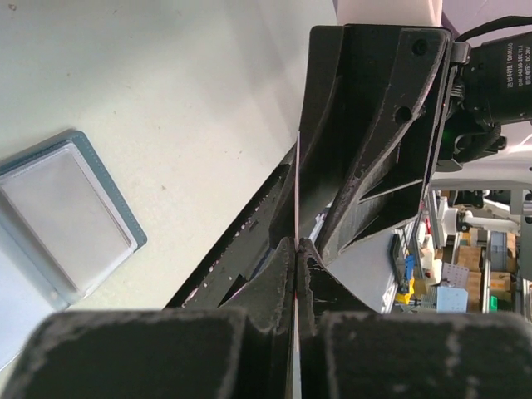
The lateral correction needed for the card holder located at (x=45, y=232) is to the left.
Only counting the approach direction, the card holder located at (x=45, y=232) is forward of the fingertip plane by 5.1 centimetres.
